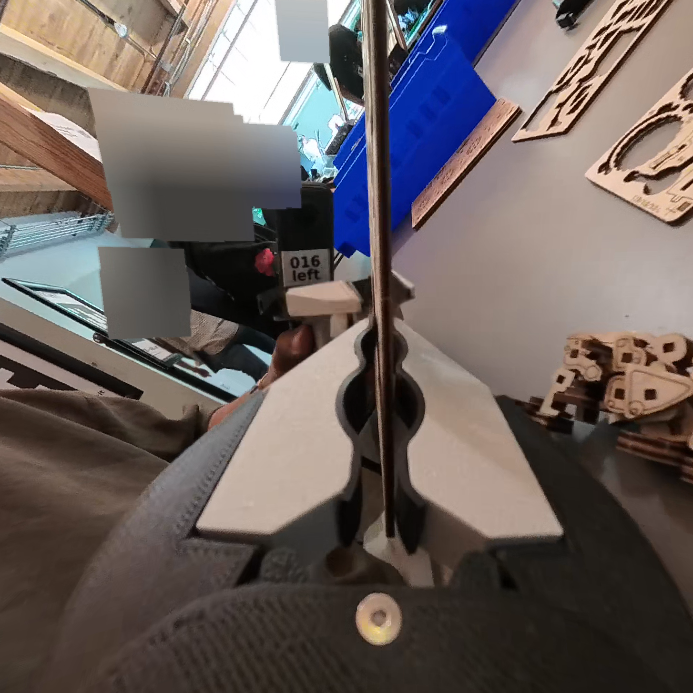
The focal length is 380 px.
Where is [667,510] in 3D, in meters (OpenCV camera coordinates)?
(0.099, 0.050, 0.107)

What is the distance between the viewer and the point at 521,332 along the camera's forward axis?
0.208m

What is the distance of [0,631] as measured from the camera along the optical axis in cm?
18.8

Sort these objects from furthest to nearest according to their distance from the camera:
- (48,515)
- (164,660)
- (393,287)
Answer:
(48,515), (393,287), (164,660)

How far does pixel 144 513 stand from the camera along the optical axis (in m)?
0.070

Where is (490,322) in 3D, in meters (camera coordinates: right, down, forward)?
(0.095, -0.015, 0.240)

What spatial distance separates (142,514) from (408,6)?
523.0 centimetres

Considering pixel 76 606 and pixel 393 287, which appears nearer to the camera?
pixel 76 606

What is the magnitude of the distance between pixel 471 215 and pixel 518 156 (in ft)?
0.208

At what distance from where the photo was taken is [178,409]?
0.882 meters

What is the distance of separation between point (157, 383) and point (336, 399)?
34.47 inches

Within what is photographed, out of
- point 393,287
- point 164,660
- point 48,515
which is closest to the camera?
point 164,660

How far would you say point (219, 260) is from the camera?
1.218 m

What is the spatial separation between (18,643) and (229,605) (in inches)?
8.27

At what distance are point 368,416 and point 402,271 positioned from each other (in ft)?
0.696

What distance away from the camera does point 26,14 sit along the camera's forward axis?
354.4 cm

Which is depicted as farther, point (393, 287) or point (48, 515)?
point (48, 515)

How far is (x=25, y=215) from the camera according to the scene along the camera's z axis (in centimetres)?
466.8

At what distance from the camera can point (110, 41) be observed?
457.4cm

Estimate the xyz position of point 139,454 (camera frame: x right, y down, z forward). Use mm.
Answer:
(-165, 89, 329)

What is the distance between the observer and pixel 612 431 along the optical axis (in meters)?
0.134

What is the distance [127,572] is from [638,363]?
136 mm

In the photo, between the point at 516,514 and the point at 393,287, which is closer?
the point at 516,514
